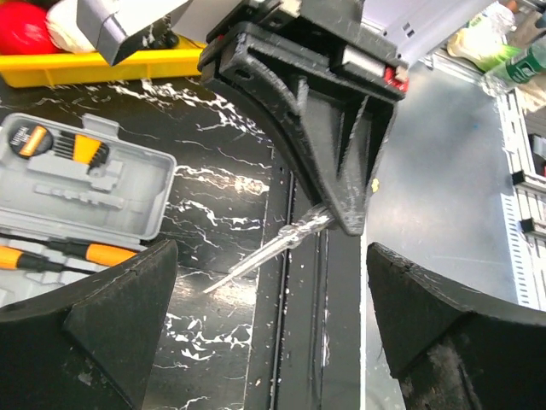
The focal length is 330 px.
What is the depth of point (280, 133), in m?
0.187
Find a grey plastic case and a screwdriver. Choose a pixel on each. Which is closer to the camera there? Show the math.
Grey plastic case: at (111, 204), depth ≈ 40.8 cm
Screwdriver: at (14, 260), depth ≈ 35.0 cm
Depths: 35.0 < 40.8
Closer: screwdriver
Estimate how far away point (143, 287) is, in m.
0.112
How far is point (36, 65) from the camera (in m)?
0.388
